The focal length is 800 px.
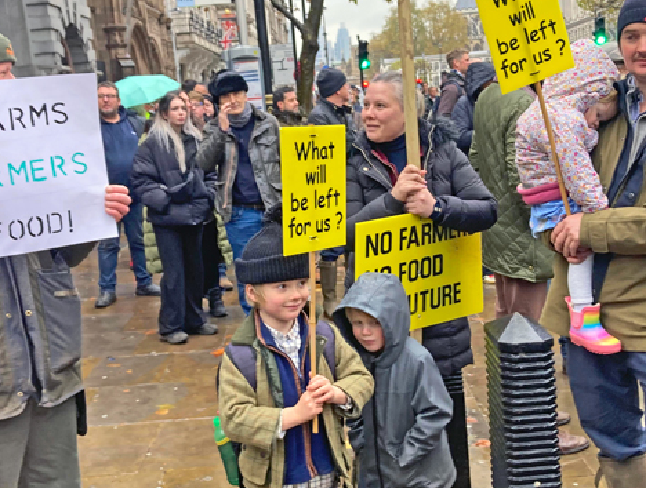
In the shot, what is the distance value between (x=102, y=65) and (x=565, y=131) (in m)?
26.6

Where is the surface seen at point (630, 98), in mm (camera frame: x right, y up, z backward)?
(1233, 585, -3143)

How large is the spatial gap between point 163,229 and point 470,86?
3354 mm

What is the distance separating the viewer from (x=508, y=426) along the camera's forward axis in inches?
106

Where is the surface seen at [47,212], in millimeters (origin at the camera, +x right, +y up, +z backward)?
(-1033, 117, -3057)

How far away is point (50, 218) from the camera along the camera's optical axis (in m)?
3.06

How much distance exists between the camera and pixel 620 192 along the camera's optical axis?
10.2 feet

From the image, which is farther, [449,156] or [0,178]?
[449,156]

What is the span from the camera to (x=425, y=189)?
3525 mm

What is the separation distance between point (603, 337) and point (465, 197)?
0.99m

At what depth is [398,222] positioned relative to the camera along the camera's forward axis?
3527mm

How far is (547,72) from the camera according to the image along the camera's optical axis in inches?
129

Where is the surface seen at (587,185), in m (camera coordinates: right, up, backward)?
(1.05, 0.23, -3.11)

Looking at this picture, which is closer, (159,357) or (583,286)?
(583,286)

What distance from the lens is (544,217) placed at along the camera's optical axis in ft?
12.0

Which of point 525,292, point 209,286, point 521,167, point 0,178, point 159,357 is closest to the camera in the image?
point 0,178

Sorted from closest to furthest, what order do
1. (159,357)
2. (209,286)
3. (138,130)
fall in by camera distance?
(159,357) < (209,286) < (138,130)

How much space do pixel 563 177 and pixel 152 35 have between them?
3540 centimetres

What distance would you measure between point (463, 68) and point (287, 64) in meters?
10.5

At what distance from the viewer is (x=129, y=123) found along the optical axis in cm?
921

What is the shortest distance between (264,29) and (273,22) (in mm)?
65769

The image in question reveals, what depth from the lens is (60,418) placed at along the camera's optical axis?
3.27 metres

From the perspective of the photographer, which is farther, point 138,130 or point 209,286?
point 138,130
